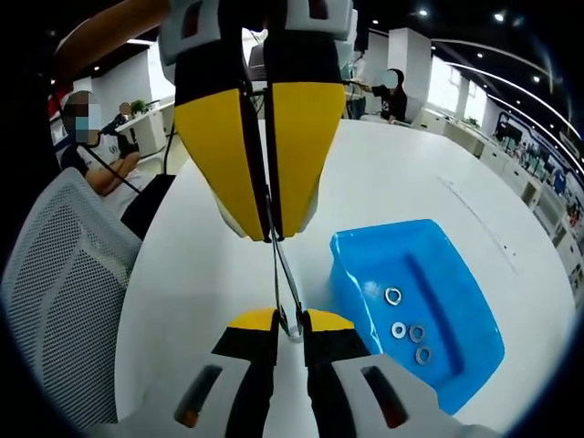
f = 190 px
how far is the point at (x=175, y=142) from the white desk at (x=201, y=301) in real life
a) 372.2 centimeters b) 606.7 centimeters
a) 372.2 centimeters
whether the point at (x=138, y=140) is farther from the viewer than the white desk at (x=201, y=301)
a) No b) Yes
b) Yes
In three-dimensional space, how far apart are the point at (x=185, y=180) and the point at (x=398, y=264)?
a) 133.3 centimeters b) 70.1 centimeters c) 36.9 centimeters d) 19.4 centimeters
c) 36.9 centimeters
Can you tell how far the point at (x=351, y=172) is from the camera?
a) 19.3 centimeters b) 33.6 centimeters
b) 33.6 centimeters
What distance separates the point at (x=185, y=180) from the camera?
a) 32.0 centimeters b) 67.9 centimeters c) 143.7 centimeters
a) 32.0 centimeters
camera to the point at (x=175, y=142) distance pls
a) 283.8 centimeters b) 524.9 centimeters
a) 283.8 centimeters
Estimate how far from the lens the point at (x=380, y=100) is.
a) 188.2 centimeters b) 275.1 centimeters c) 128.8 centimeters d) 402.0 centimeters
a) 188.2 centimeters
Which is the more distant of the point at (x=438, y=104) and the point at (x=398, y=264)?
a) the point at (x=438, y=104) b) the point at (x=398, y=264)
a) the point at (x=438, y=104)
